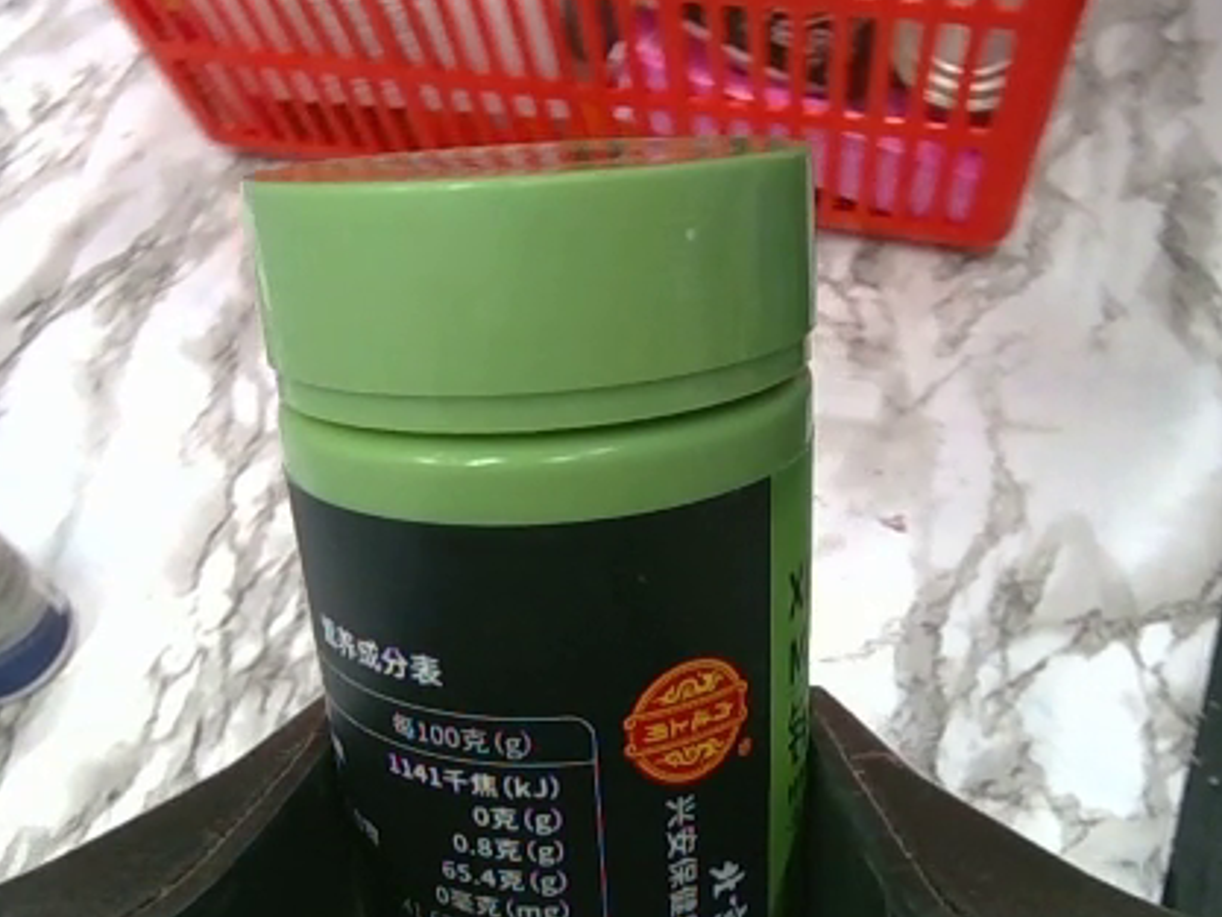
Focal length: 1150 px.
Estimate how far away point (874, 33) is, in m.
0.39
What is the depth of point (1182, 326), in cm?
43.4
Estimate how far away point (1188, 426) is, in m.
0.41
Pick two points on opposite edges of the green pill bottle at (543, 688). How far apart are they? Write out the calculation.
Actual size ≈ 4.4 cm
Edge pixels: (329, 700), (806, 675)
Size in pixels = √((806 − 329)² + (700 − 675)²) = 478 px
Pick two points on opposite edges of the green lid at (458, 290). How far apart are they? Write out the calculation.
Actual size ≈ 4.4 cm
Edge pixels: (261, 301), (811, 273)
Size in pixels = √((811 − 261)² + (301 − 273)²) = 551 px
